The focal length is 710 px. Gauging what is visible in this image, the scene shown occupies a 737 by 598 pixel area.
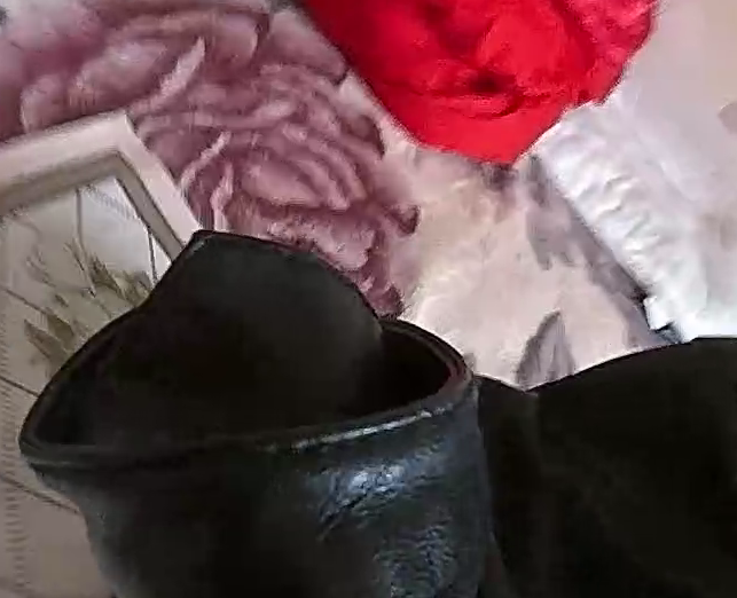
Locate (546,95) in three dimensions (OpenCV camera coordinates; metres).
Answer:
(0.207, -0.243, 0.791)

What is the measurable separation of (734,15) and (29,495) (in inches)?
49.61

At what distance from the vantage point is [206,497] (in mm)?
70

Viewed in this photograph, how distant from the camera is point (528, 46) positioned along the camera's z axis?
2.417 ft

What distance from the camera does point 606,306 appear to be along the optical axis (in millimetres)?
905

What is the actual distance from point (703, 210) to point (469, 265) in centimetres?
58.4

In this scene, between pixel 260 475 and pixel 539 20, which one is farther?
pixel 539 20

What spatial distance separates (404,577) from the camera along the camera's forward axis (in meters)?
0.081

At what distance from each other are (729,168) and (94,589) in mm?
1210

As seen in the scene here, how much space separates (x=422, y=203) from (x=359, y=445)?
26.86 inches

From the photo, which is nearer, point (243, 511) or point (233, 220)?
point (243, 511)

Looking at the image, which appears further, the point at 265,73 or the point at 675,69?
the point at 675,69

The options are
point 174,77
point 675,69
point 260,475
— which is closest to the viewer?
point 260,475

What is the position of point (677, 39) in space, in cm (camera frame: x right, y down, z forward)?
(54.0, -47.0, 110.5)

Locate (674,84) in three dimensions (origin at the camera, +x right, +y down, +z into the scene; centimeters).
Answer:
(53.7, -39.1, 113.0)

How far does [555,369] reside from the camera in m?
0.752

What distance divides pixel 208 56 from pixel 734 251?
882mm

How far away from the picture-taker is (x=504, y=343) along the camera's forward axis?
71.8 centimetres

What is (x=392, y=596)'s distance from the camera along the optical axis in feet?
0.261

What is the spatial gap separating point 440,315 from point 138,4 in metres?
0.426

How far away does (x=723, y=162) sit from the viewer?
45.08 inches

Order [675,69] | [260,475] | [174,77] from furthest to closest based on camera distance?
[675,69] → [174,77] → [260,475]

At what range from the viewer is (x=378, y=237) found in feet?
2.198
